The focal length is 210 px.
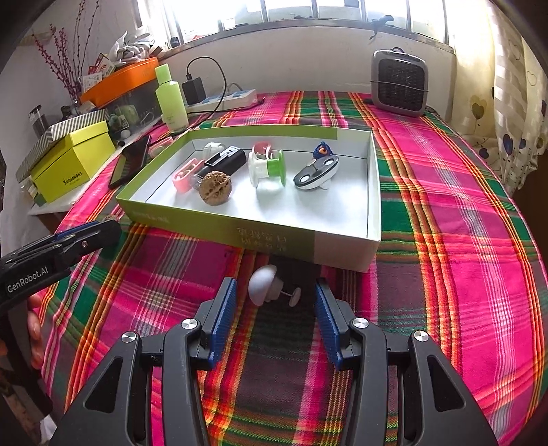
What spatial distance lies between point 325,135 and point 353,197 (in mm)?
83

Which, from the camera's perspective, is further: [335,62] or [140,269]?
[335,62]

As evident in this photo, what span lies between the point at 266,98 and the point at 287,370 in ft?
1.697

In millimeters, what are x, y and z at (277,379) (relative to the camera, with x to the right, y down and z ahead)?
(3, 83, 97)

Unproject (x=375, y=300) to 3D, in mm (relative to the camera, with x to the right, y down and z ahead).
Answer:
(66, 45, 118)

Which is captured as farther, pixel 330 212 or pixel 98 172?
pixel 98 172

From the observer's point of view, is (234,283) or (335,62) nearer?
(234,283)

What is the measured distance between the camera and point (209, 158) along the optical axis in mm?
228

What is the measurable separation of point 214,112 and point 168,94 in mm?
125

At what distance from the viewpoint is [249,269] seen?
14.7cm

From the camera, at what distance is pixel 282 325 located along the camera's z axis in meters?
0.118

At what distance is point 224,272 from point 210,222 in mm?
38

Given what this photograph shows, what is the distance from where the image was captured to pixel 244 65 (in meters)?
0.483

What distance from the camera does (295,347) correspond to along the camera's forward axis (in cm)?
10.8

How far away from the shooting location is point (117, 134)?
47.7 centimetres

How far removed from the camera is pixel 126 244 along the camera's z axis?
7.18 inches

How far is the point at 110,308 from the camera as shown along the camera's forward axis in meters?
0.135
